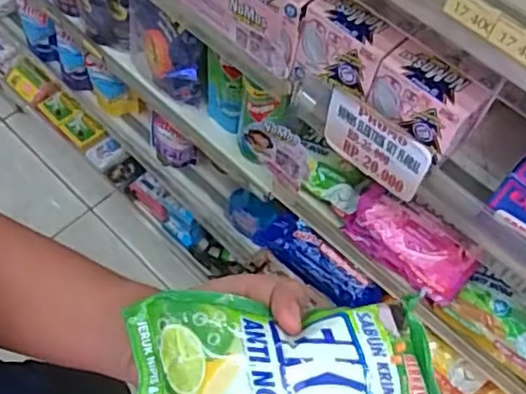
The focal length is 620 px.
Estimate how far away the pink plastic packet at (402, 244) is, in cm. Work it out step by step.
Endpoints: (357, 201), (467, 281)
True size ≈ 18.1 cm
Apparent size = √((467 - 357)² + (281 - 201)²) = 136 px
Depth = focal length · true size / apparent size = 620 · 18.1 / 136 = 82.5 cm
